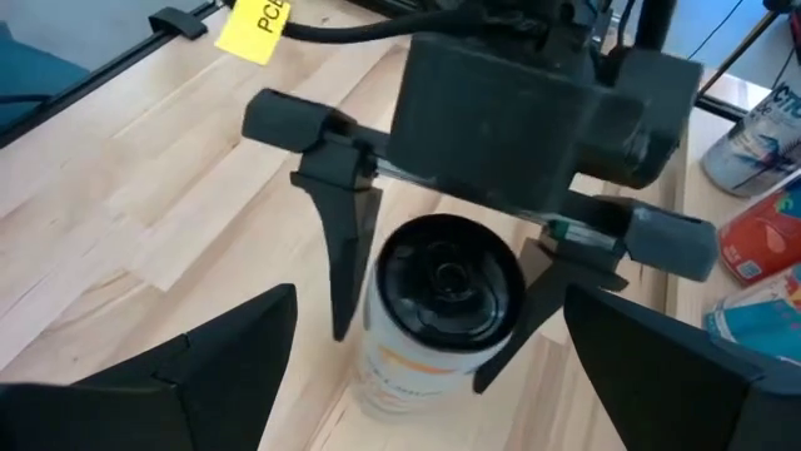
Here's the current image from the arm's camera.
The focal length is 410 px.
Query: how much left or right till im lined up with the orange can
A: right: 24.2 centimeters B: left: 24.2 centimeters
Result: A
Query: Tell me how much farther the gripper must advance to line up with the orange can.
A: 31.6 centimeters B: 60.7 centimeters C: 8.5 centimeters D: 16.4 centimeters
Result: D
